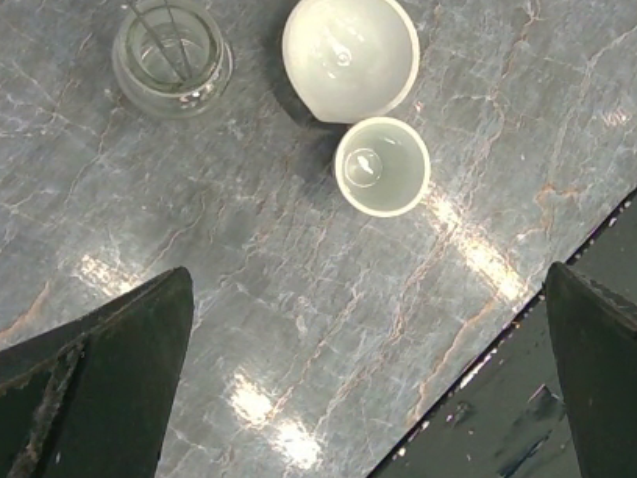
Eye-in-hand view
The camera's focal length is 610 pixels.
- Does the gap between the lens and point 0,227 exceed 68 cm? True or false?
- false
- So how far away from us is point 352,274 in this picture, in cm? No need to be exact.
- 32 cm
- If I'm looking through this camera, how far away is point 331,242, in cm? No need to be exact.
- 31 cm
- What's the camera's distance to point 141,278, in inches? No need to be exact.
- 12 in
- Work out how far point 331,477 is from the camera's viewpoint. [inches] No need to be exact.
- 13 in
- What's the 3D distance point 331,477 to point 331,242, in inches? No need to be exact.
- 5 in
